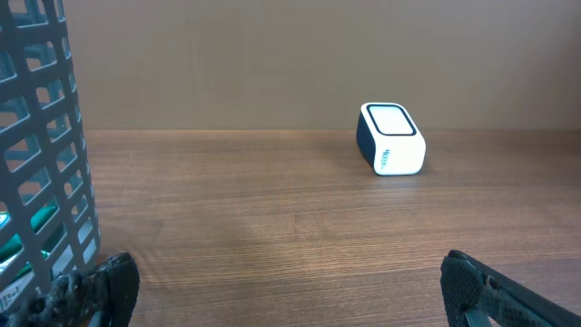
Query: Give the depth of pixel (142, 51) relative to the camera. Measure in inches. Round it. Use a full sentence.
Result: In this image, the depth of pixel (142, 51) is roughly 20 inches.
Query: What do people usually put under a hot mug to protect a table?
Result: A coaster
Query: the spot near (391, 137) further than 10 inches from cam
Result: Yes
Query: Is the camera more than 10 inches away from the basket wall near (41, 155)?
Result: No
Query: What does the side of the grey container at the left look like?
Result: It is a lattice with rows of open, rounded holes.
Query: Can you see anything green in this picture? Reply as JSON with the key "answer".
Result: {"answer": "yes"}
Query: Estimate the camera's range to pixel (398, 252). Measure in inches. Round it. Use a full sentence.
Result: Looking through the camera, pixel (398, 252) is about 14 inches away.
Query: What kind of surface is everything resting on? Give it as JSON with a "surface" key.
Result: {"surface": "brown wood-grain tabletop"}
